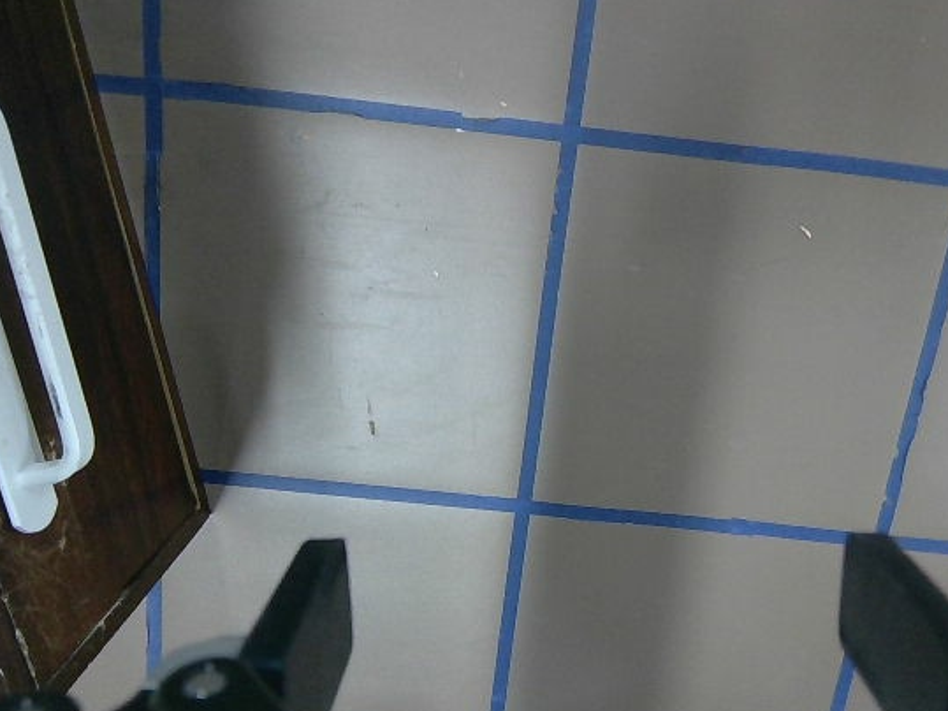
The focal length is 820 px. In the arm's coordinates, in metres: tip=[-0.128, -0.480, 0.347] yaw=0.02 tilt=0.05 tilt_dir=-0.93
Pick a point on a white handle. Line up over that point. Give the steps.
White handle: at (25, 476)
Going straight down, the gripper lands at: (549, 277)
Gap right in the image ~ -0.218 m
Gap up in the image ~ -0.048 m
Image right, in the arm's axes = (cos(yaw), sin(yaw)) = (cos(0.02), sin(0.02)) = (1.000, 0.020)
Image up, in the arm's axes = (-sin(yaw), cos(yaw)) = (-0.020, 1.000)
Move = gap right * image right + gap up * image up = -0.218 * (1.000, 0.020) + (-0.048) * (-0.020, 1.000) = (-0.217, -0.052) m
New position = tip + move = (-0.128, -0.480) + (-0.217, -0.052) = (-0.345, -0.532) m
Distance to move = sqrt((-0.217)**2 + (-0.052)**2) = 0.223 m
Lined up before moving (within 0.02 m)? 0.223 >= 0.02, so no
